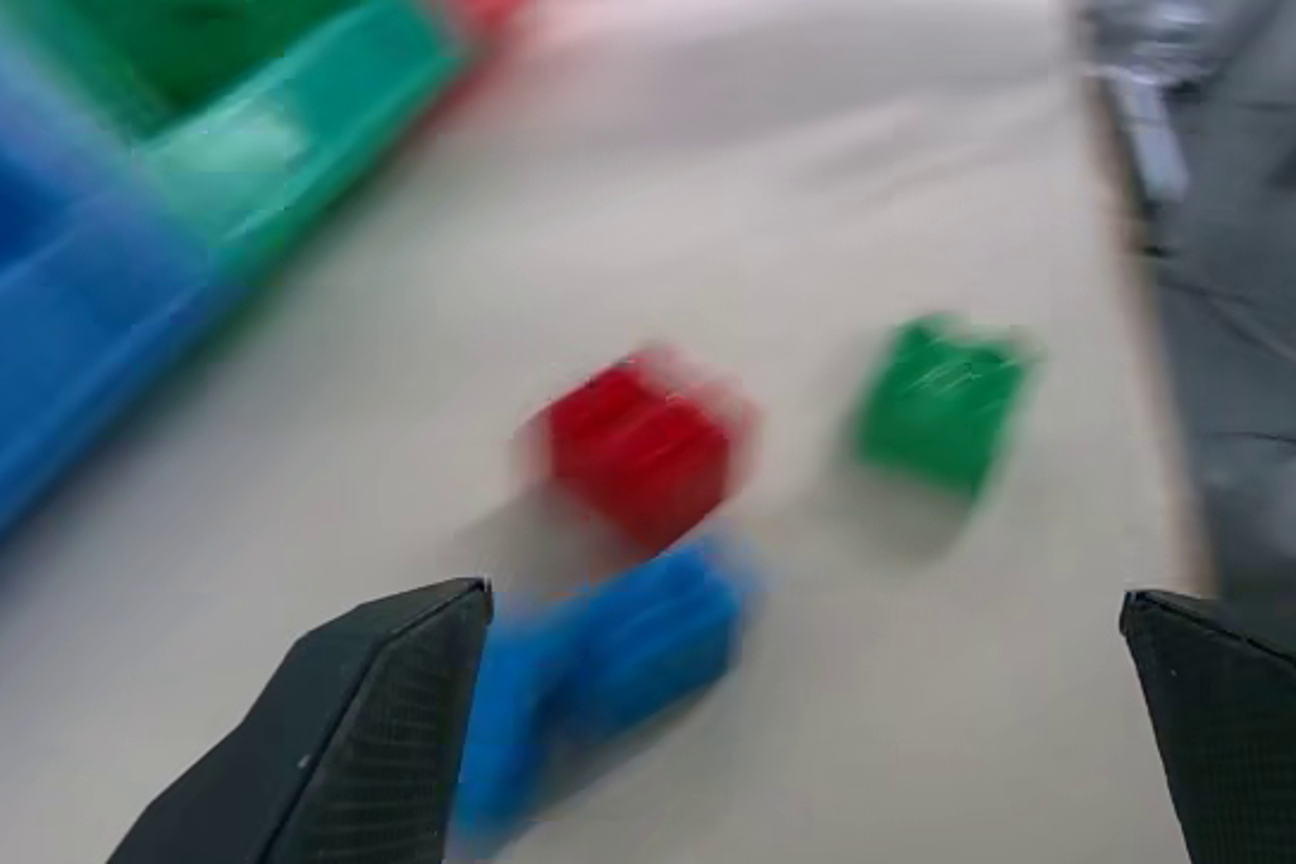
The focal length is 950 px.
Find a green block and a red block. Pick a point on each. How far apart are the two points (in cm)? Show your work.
Green block: pixel (936, 416), depth ≈ 19.9 cm
Red block: pixel (643, 447), depth ≈ 18.6 cm
Gap across the image ≈ 6.1 cm
Depth gap = 19.9 − 18.6 = 1.3 cm
Total distance = √(gap across the image² + depth gap²) = √(6.1² + 1.3²) = 6.2 cm
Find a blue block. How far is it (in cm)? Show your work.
Position in the image: (659, 631)
Edge pixels: (563, 687), (742, 587)
Apparent size = √((742 − 563)² + (687 − 587)²) = 205 px
True size ≈ 3.5 cm
Depth = focal length × true size / apparent size = 950 × 3.5 / 205 = 16.2 cm
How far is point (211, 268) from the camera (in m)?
0.192
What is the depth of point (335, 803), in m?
0.065
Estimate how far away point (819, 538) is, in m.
0.195
